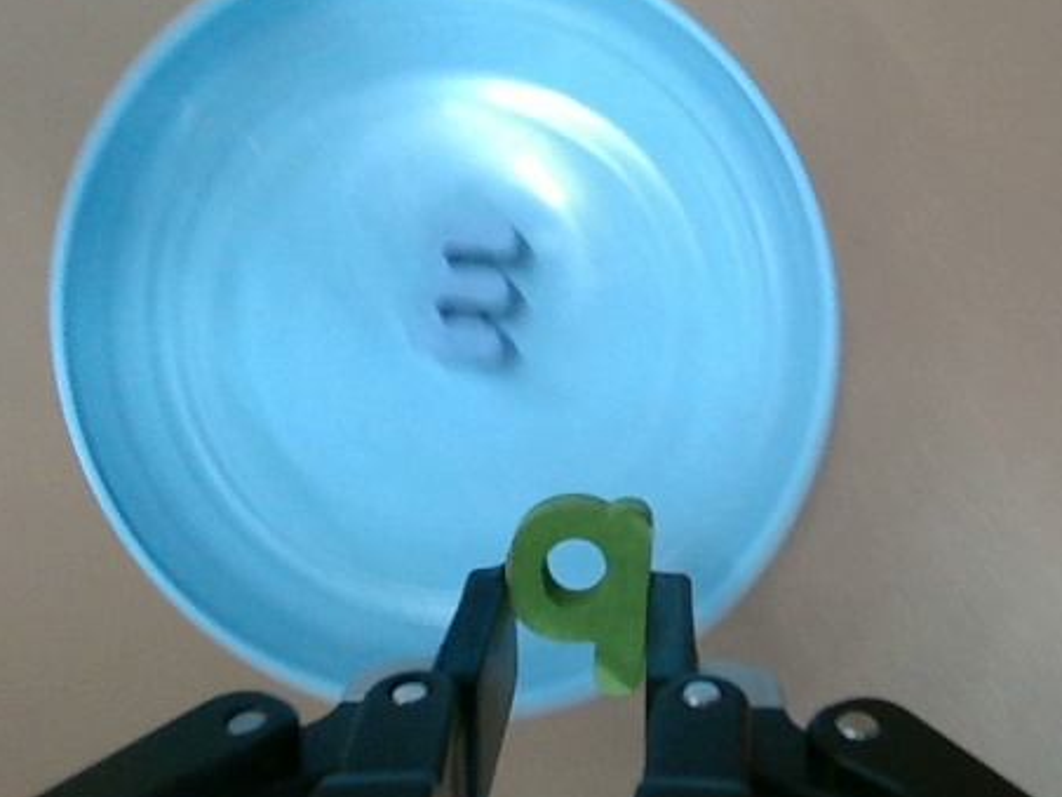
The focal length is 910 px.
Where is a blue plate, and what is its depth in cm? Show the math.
Location: (442, 236)
Edges: (58, 366), (820, 222)
Size in pixels = √((820 − 58)² + (366 − 222)²) = 775 px
Physical size ≈ 19.8 cm
Distance from the camera = focal length × physical size / size in pixels = 910 × 19.8 / 775 = 23.2 cm
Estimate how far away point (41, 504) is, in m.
0.264
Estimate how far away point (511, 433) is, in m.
0.250
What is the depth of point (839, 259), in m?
0.250
